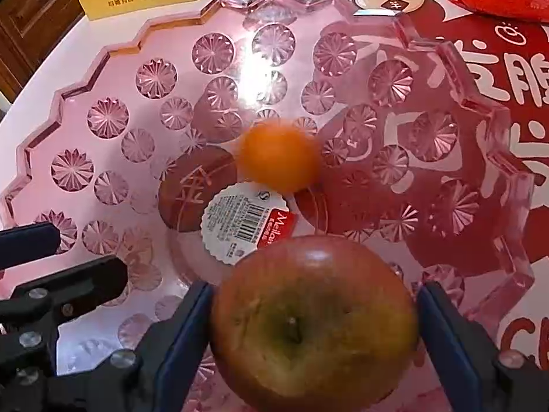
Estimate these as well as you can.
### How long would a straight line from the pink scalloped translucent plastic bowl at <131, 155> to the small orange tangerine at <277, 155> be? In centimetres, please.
about 10.4cm

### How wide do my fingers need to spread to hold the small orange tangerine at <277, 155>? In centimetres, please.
about 4.8cm

